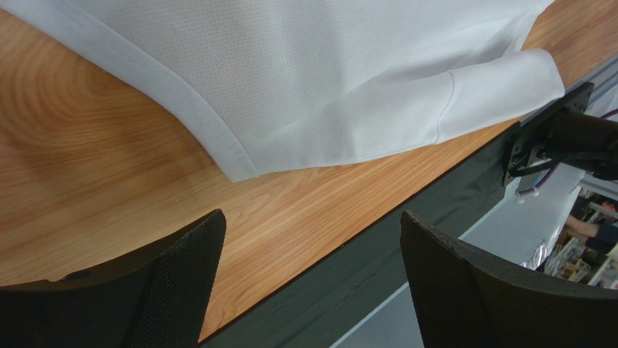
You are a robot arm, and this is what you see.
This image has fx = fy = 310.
Depth estimate for the sleeve seen at (500, 87), please. Report lengths in m. Just the number.
Answer:
0.228
Depth estimate for the spot at (353, 316), please. Report lengths in m. Just the number.
Answer:
0.312
Depth estimate for the spot at (131, 101), please. Report lengths in m. Just the number.
Answer:
0.124
Depth estimate for the stitched hem seen at (217, 137), please. Report lengths in m. Just the number.
Answer:
0.150
Depth estimate for the spot at (291, 138), please. Report lengths in m. Just the number.
Answer:
0.177
